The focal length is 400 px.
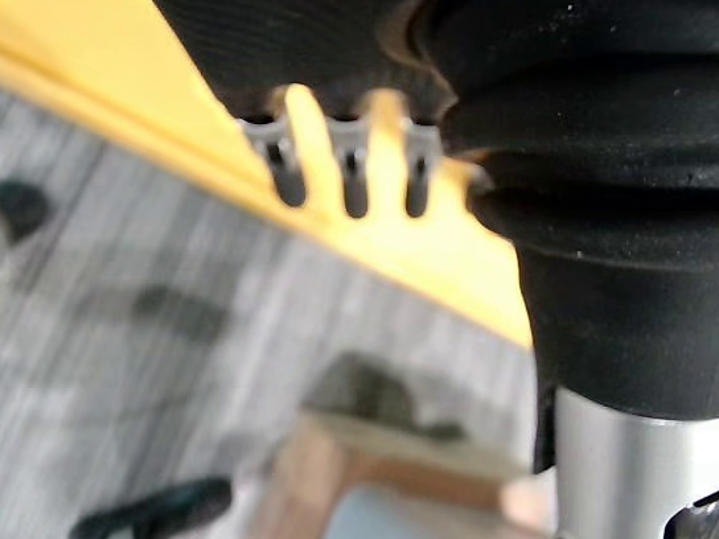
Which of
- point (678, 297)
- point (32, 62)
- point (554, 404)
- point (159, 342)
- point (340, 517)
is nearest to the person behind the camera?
point (678, 297)

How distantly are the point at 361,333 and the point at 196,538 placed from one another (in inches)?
15.08

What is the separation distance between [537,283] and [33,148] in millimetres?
629

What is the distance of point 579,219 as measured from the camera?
55 millimetres

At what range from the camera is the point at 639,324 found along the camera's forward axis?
58 millimetres

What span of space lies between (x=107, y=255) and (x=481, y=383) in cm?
72.2

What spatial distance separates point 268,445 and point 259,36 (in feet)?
2.083

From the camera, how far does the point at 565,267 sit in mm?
63

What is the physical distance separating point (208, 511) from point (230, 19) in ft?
2.042

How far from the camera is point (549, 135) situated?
52 millimetres

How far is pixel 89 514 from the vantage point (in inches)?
20.06

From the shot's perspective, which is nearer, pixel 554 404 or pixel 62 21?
pixel 554 404

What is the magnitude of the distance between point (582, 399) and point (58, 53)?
40.7cm

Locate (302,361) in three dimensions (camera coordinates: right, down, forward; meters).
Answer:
(-0.093, 0.150, 0.648)

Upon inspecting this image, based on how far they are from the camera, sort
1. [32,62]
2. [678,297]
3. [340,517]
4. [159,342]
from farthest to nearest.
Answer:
[159,342] > [340,517] > [32,62] > [678,297]

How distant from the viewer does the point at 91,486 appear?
51.2 cm

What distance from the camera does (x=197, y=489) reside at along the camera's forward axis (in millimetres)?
549

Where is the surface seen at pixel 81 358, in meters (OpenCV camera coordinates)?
(-0.359, 0.116, 0.522)

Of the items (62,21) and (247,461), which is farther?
(247,461)

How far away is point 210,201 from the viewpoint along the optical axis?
59.7 centimetres

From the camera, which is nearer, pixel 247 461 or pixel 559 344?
pixel 559 344

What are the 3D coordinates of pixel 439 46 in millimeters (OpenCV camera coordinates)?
(13, -35, 66)

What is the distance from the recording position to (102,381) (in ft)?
1.736
